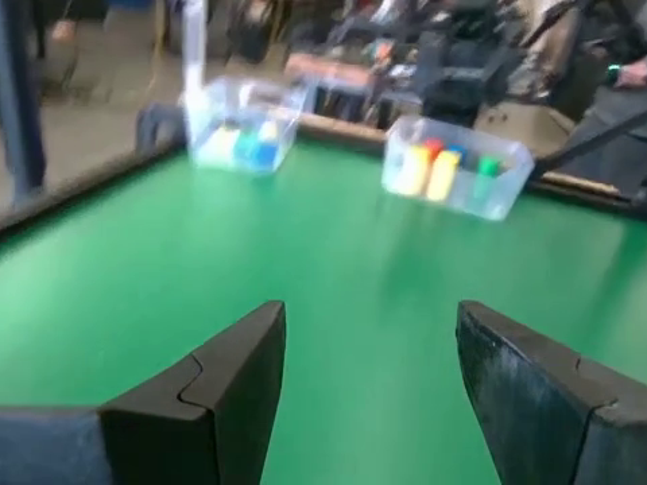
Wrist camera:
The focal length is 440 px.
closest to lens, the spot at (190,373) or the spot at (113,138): the spot at (190,373)
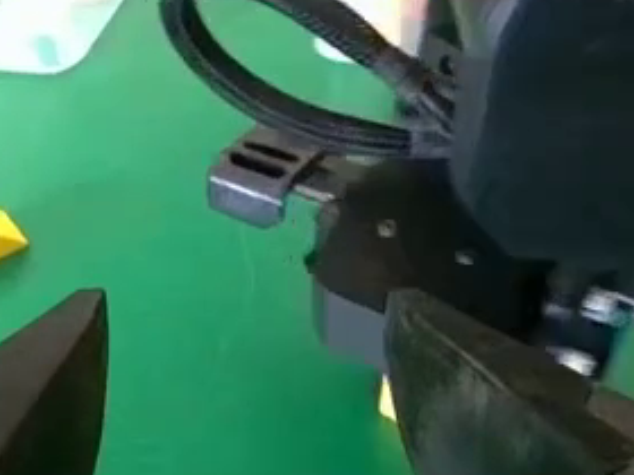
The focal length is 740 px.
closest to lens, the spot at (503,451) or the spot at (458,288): the spot at (503,451)
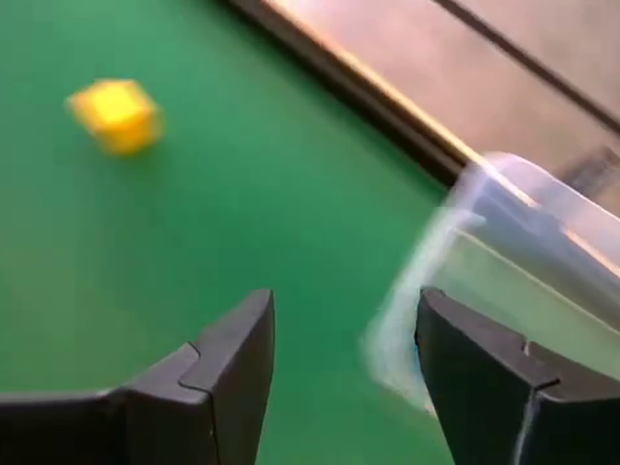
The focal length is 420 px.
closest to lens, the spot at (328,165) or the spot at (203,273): the spot at (203,273)
